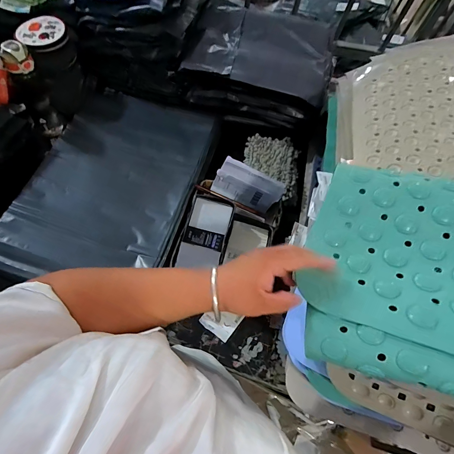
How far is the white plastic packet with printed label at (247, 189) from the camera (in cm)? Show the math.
Edge pixels: (216, 171), (277, 202)
Actual size ~ 17.0 cm
Size in the image = sqrt((277 - 216)**2 + (202 - 171)**2) = 68 px
Focal length ~ 290 px
Depth = focal length * actual size / size in the image = 290 * 17.0 / 68 = 72.5 cm
